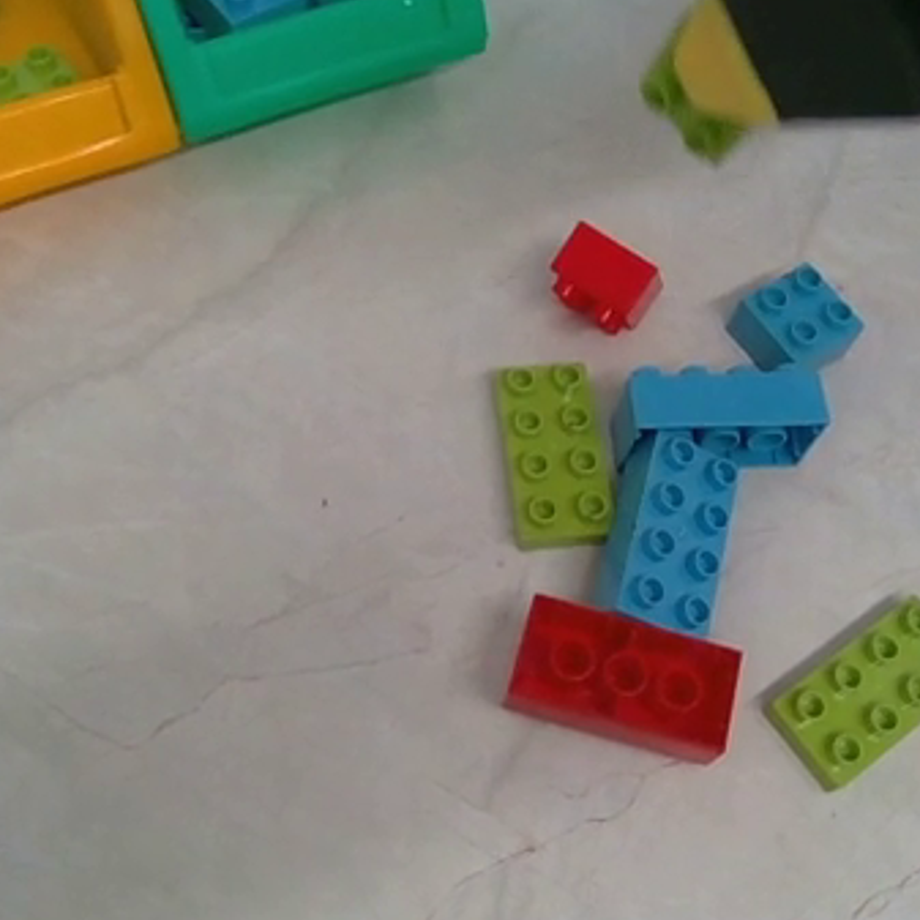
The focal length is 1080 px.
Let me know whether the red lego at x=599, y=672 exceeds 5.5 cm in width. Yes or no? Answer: no
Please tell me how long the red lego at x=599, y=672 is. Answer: about 6.4 cm
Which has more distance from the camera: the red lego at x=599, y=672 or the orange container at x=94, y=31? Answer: the orange container
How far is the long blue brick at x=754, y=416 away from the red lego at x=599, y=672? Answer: about 9.7 cm
